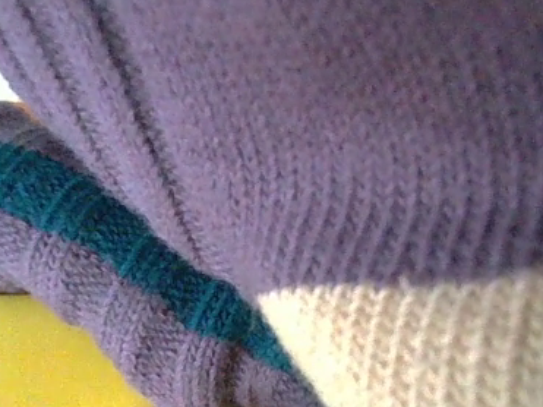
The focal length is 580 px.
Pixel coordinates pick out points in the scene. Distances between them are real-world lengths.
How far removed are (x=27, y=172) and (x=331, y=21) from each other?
6.8cm

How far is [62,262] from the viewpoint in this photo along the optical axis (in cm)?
9.6

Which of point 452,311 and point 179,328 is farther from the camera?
point 179,328

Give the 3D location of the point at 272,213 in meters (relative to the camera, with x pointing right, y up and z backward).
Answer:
(0.000, -0.001, -0.064)

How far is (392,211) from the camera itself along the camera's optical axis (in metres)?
0.056

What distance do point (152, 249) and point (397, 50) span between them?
5.8 cm

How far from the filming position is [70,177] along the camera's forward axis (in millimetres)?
101

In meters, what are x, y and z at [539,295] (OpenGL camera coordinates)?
(0.024, -0.008, -0.050)

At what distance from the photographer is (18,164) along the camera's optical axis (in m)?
0.102

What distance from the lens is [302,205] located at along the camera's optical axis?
61 millimetres

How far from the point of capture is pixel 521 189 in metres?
0.050

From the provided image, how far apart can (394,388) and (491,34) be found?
3.3cm

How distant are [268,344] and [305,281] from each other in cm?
3.2

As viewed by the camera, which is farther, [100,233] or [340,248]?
[100,233]

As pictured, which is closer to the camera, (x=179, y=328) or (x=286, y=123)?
(x=286, y=123)

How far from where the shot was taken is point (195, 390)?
0.089 metres

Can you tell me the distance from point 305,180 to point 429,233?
0.014 metres

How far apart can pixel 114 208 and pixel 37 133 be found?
21 mm

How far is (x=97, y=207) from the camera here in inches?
3.87

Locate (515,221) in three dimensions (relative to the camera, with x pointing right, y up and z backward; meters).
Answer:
(0.022, -0.002, -0.051)

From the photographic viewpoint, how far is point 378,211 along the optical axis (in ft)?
0.185
